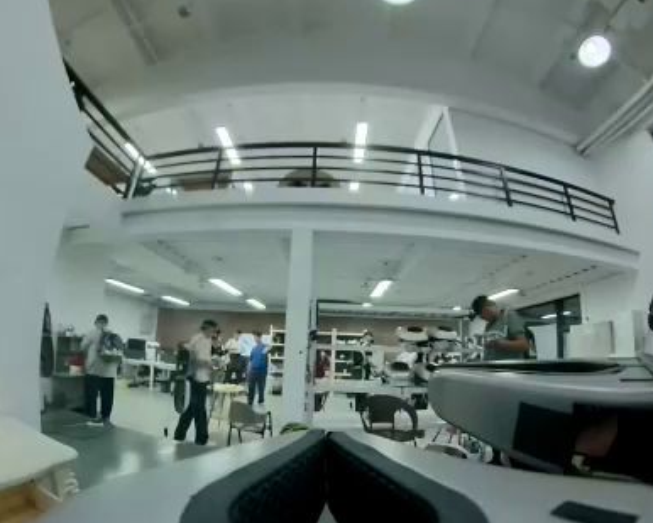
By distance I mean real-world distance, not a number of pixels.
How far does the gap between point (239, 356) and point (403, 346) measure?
11.728 feet

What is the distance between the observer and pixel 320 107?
4123 mm

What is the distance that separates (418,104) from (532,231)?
2.65m

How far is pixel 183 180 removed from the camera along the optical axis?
320.3 cm

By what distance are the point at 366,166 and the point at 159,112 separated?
11.938ft

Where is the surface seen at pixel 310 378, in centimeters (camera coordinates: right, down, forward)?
(-16.4, 118.1, 240.3)

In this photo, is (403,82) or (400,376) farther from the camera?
(403,82)

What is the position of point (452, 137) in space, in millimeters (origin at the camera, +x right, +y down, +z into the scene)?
(1847, -1888, 3506)

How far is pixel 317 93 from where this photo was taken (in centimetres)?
371.1

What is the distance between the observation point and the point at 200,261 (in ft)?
14.20

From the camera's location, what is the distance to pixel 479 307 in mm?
2214

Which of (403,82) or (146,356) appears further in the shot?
(146,356)

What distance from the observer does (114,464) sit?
138.6 cm

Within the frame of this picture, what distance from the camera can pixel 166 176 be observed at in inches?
126.31

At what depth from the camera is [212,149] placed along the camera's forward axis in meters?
3.37

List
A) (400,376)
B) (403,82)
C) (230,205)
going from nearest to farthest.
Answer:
(400,376)
(230,205)
(403,82)

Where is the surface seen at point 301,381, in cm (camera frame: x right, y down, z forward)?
(-24.0, 115.9, 228.0)

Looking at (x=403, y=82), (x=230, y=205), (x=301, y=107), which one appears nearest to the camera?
(x=230, y=205)

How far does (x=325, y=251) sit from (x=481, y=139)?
298.1 centimetres

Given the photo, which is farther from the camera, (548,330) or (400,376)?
(548,330)

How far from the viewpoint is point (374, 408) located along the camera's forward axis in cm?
207.4

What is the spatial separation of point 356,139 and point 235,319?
174.68 inches

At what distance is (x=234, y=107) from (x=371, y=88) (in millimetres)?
2262
